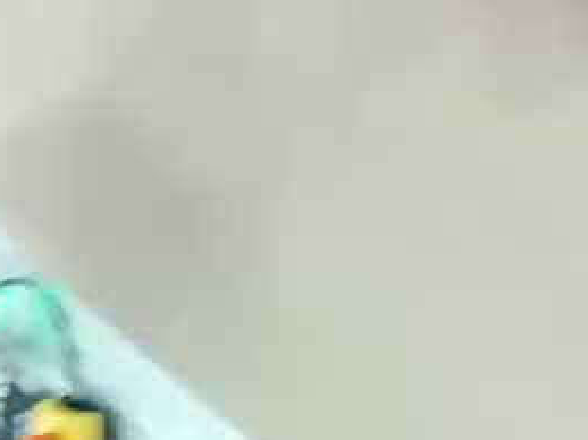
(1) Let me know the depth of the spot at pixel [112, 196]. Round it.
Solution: The camera is 65 centimeters from the spot at pixel [112, 196].
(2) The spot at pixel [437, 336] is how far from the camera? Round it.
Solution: 46 centimeters, roughly.
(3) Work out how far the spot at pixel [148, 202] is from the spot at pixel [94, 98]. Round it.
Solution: Close to 11 centimeters.
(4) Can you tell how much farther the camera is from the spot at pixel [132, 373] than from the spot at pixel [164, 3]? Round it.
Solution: Approximately 29 centimeters.
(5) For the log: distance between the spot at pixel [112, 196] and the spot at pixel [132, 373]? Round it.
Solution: Close to 30 centimeters.
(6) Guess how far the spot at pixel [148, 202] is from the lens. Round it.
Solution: I'd say 62 centimeters.
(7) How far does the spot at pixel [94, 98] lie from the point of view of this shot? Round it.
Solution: It's 66 centimeters away.
